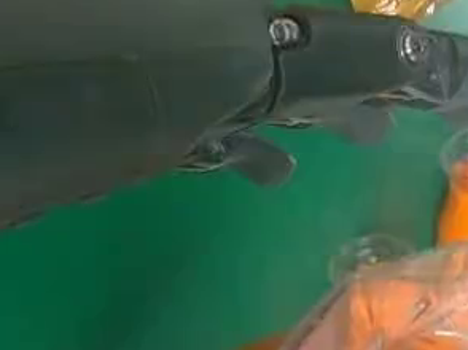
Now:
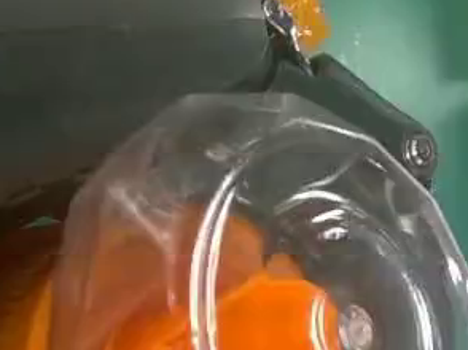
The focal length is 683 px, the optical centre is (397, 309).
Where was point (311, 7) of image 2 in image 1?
out of view
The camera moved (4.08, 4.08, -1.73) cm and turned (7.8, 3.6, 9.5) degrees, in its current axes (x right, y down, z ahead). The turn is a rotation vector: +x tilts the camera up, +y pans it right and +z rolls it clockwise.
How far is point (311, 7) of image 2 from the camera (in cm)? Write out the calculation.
Same point in image 1: out of view, so can't triangulate
Estimated depth ~ 48.6 cm
